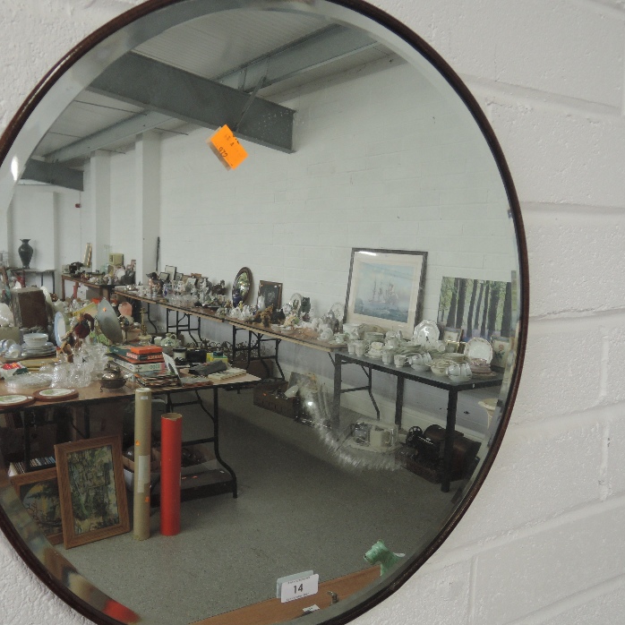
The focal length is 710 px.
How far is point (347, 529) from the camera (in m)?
4.118
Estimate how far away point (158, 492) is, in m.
3.514
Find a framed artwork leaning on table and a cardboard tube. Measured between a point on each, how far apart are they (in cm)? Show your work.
Framed artwork leaning on table: pixel (91, 490), depth ≈ 332.2 cm
Cardboard tube: pixel (142, 460), depth ≈ 346.0 cm
Gap in the image plane ≈ 24.3 cm
Depth gap = 346.0 - 332.2 = 13.8 cm
Straight-line distance = √(gap in the image plane² + depth gap²) = √(24.3² + 13.8²) = 27.9 cm
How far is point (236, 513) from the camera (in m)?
3.693
